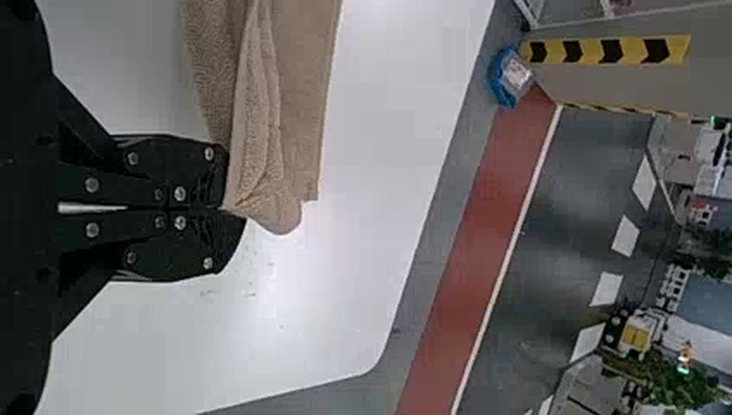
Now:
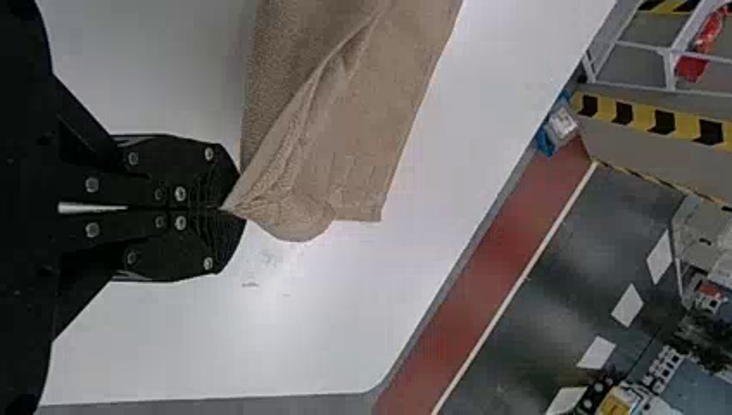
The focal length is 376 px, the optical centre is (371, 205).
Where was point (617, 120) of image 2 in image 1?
[567, 59]
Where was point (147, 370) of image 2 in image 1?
[129, 395]
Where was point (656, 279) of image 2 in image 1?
[646, 204]
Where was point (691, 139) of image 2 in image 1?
[640, 61]
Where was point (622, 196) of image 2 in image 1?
[593, 132]
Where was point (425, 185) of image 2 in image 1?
[368, 156]
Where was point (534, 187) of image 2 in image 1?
[505, 143]
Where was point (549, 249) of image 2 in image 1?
[536, 198]
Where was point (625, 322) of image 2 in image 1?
[627, 252]
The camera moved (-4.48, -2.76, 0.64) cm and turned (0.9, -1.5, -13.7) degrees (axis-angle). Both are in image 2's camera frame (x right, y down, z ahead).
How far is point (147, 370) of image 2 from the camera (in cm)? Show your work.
In image 1: (129, 395)
Lens distortion: small
With the camera's turn undone = (129, 395) rotated by (-0.9, 1.5, 13.7) degrees = (103, 338)
Disparity in x = 103 - 147 = -44 px
Pixels from centre = 103 - 371 = -268 px
Depth = (focal length · move right - pixels from centre · move ahead) / disparity = (376 · (-4.48) - (-268) · 0.64) / (-44) = (-1684.48 - (-171.52)) / (-44) = -1512.96 / (-44) = 34.4 cm
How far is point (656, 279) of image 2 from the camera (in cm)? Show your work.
In image 1: (646, 204)
Lens distortion: small
With the camera's turn undone = (646, 204) rotated by (-0.9, 1.5, 13.7) degrees = (653, 278)
Disparity in x = 653 - 656 = -3 px, too small to triangulate
Estimated depth ≈ 662.0 cm
